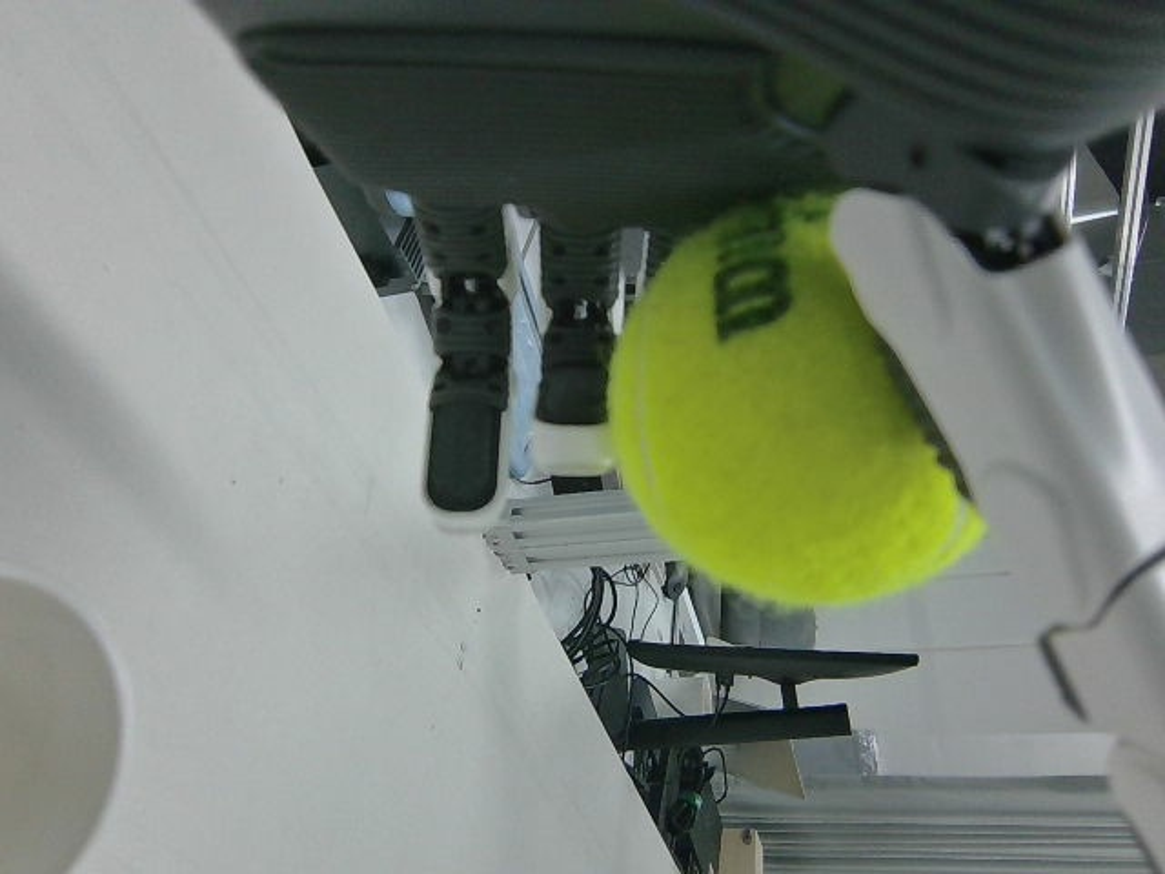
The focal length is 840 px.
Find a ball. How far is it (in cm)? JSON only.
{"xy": [774, 454], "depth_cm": 10.1}
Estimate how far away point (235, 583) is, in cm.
39.4
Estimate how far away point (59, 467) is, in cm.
31.6
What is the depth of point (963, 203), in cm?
7.1
